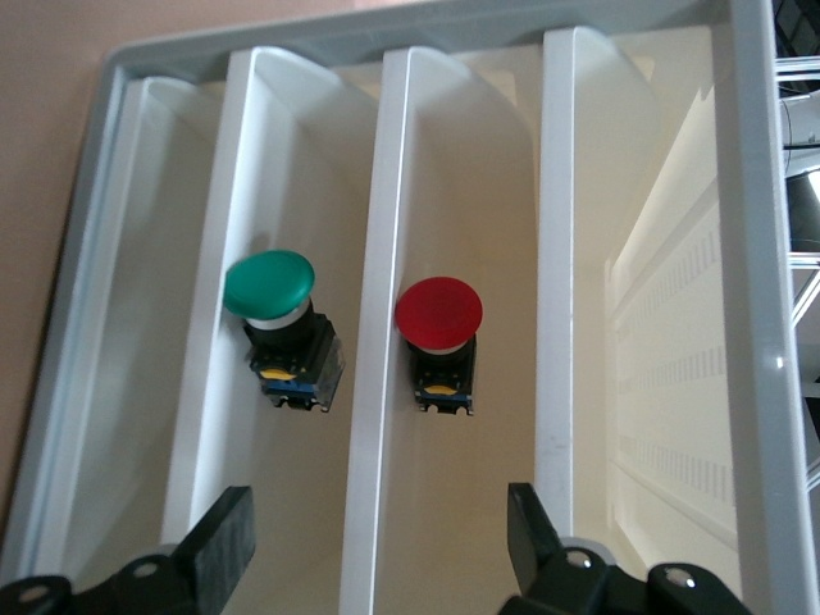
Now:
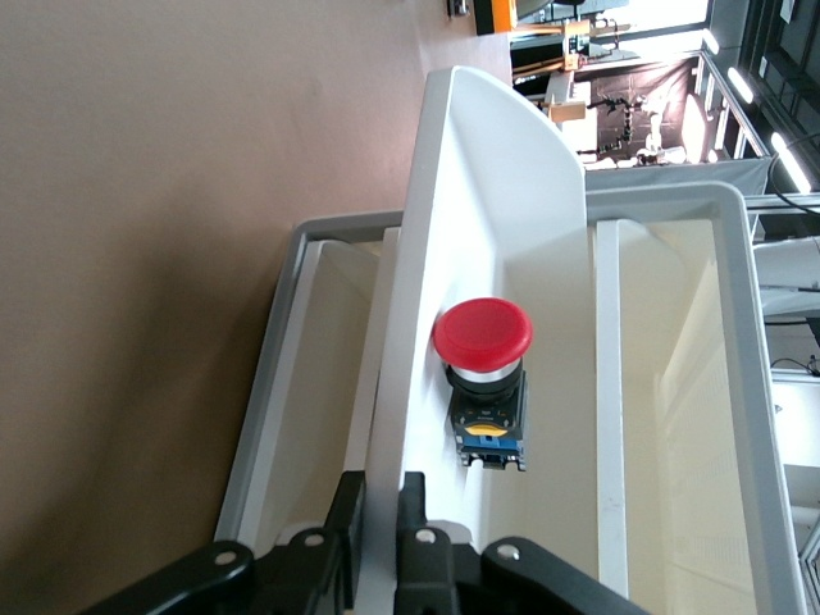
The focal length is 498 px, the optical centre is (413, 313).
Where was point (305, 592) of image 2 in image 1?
on the gripper
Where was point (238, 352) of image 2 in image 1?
[20, 250]
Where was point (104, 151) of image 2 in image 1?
out of view
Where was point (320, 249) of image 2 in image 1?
[147, 91]
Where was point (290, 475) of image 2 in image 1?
[129, 416]
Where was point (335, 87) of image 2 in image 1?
out of view
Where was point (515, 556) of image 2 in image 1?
on the gripper
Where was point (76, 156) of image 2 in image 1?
out of view
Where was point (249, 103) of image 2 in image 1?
out of view
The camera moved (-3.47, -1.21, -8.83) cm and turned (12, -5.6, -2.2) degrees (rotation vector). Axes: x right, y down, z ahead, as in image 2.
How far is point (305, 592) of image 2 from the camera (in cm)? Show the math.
In image 1: it moves with the camera, so can't triangulate
Depth: about 9.1 cm
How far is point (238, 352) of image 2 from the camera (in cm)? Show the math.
In image 1: (20, 250)
Lens distortion: small
With the camera's turn undone = (20, 250) rotated by (-12, 5.6, 2.2) degrees = (96, 342)
Parallax in x = 96 - 238 = -142 px
Pixels from centre = 96 - 413 = -317 px
Depth = (focal length * move right - pixels from centre * move ahead) / parallax = (498 * (-3.47) - (-317) * (-8.83)) / (-142) = (-1728.06 - 2799.11) / (-142) = -4527.17 / (-142) = 31.9 cm
